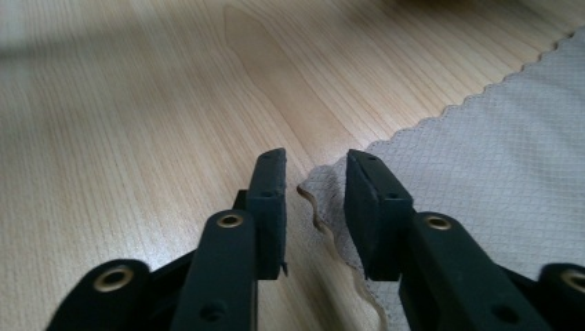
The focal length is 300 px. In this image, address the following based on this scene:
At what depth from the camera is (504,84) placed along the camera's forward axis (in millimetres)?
142

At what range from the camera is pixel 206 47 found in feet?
0.497

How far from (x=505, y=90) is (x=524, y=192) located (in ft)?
0.177

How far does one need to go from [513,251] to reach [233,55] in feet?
0.469

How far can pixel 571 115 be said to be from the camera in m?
0.134

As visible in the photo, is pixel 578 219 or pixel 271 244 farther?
pixel 578 219

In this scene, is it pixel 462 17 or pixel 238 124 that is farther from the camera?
pixel 462 17

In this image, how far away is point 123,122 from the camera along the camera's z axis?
128 millimetres

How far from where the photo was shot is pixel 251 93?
13.7 cm

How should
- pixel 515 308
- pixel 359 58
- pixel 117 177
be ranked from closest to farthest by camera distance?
pixel 515 308 < pixel 117 177 < pixel 359 58

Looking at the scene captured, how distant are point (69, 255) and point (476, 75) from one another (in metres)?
0.187

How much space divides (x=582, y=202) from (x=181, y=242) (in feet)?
0.491

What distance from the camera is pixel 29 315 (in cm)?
9.3

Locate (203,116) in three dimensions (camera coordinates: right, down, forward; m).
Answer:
(-0.039, -0.021, 0.131)

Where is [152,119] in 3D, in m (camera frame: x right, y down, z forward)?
(-0.060, -0.020, 0.129)

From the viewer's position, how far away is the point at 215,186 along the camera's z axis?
0.115 meters

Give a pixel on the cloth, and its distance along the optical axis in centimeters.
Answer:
(483, 159), 12.2 centimeters

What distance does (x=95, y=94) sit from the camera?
0.136 metres
